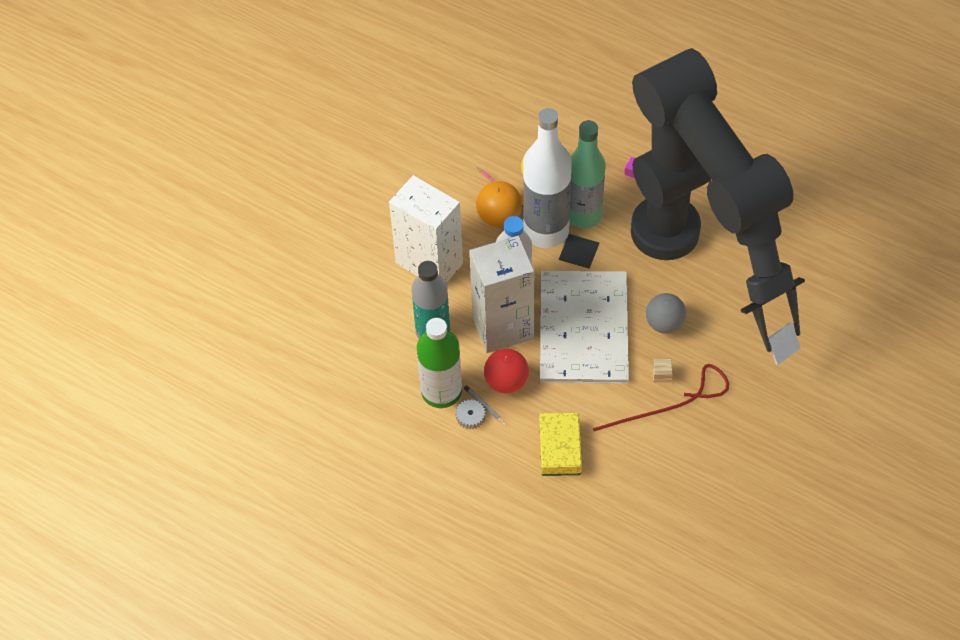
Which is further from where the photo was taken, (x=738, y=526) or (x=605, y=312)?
(x=605, y=312)

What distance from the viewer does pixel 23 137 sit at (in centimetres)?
305.0

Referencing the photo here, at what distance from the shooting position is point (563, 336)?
2.799 metres

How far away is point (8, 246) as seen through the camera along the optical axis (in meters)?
2.929

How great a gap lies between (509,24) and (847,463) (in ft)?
3.356

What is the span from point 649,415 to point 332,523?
1.694 ft

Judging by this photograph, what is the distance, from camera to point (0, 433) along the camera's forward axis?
8.999 feet

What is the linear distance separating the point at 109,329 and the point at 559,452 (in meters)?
0.760

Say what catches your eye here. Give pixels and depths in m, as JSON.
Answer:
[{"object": "ball", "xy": [666, 313], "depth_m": 2.762}]

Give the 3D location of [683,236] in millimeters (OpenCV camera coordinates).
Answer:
(331, -136, 2869)

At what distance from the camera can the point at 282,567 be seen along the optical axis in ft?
8.573

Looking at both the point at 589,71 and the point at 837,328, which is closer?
the point at 837,328

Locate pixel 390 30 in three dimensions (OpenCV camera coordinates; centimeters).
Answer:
(-16.1, -51.9, 316.0)

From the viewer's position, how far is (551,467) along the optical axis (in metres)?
2.658

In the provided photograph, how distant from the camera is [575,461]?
2660 millimetres

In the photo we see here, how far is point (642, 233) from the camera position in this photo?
9.427ft

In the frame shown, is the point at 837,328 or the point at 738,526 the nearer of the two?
the point at 738,526

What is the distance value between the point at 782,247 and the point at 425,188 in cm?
60.5
